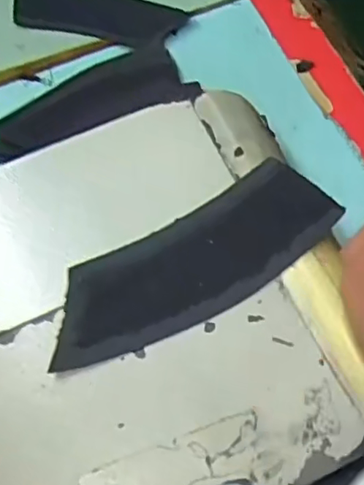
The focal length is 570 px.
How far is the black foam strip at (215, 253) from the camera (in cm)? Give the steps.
Edge pixels: (48, 371), (345, 210)
Actual size ~ 17.2 cm
Size in the image = sqrt((345 - 48)**2 + (371 - 210)**2) = 338 px
Depth = focal length * actual size / size in the image = 570 * 17.2 / 338 = 29.0 cm
